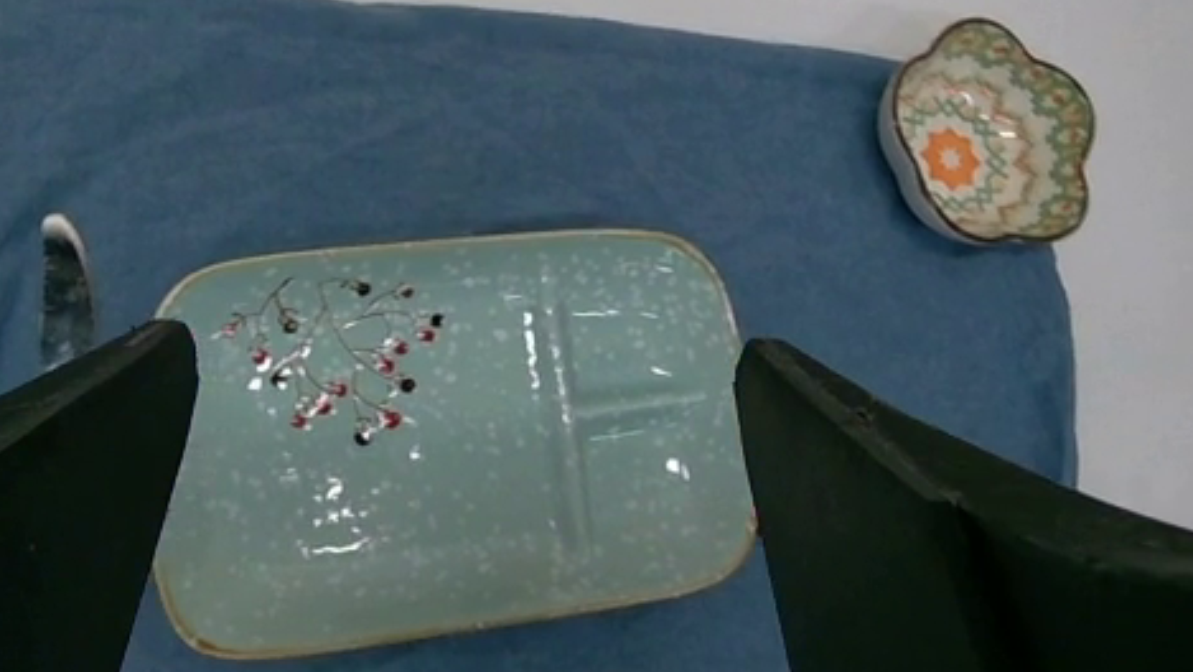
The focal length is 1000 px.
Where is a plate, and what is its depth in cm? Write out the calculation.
Pixel: (578, 515)
Endpoints: (429, 241), (461, 629)
Apparent span = √((461 - 429)² + (629 - 241)²) = 389 px
True span ≈ 13.6 cm
Distance from the camera = focal length · true span / apparent span = 1000 · 13.6 / 389 = 35.0 cm
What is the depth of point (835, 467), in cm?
10.7
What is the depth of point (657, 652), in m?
0.366
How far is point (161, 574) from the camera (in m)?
0.321
